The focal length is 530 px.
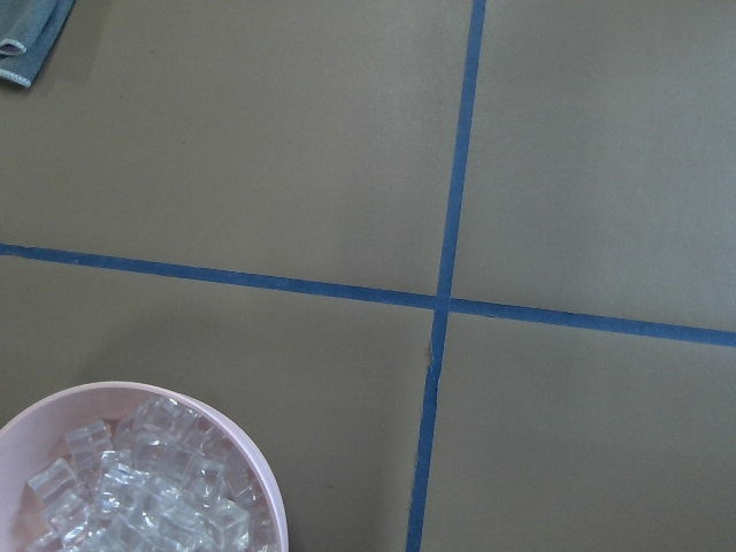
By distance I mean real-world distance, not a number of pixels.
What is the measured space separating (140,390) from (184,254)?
0.137 metres

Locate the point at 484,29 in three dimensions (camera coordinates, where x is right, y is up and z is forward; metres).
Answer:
(0.090, 0.192, 0.416)

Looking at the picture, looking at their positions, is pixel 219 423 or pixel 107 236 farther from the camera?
pixel 107 236

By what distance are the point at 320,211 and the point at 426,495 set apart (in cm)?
22.1

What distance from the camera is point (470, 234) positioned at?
1.294ft

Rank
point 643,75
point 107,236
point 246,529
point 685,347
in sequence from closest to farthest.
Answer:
point 246,529
point 685,347
point 643,75
point 107,236

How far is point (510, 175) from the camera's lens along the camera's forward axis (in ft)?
1.303

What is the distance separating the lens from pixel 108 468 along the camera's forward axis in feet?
1.140

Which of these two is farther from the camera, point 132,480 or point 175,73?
point 175,73

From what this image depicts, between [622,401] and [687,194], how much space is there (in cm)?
15.6

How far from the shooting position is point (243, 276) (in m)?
0.408

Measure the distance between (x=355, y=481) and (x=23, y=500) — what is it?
0.219 m

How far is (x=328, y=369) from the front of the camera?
0.391 metres

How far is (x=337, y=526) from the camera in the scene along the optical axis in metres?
0.375

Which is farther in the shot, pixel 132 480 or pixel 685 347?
pixel 685 347

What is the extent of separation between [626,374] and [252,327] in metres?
0.270

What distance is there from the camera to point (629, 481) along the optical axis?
0.359m

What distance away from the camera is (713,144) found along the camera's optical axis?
0.385 metres

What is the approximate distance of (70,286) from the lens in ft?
1.385

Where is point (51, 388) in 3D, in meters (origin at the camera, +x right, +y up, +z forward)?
(-0.247, -0.088, 0.412)

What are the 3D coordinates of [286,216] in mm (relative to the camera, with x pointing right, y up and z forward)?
(-64, 44, 411)

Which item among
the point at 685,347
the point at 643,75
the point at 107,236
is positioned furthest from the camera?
the point at 107,236

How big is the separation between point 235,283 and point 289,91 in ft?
0.523
